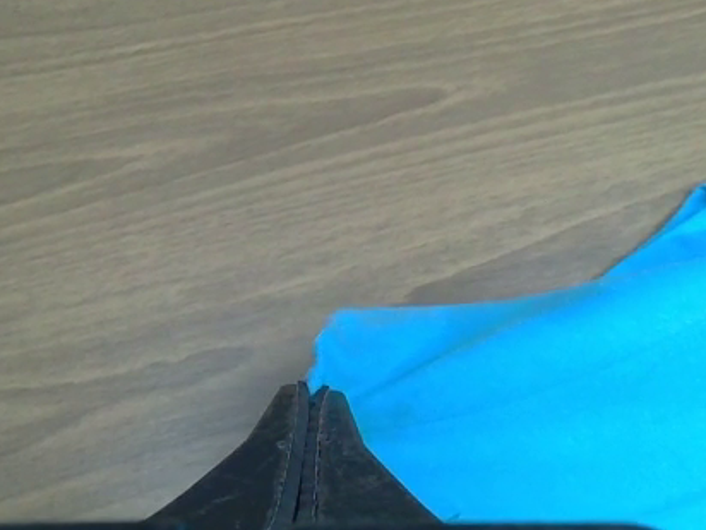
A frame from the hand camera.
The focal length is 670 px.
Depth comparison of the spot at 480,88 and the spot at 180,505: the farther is the spot at 480,88.
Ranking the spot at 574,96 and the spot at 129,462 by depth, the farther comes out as the spot at 574,96.
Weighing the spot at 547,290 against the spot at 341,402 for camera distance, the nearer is the spot at 341,402.
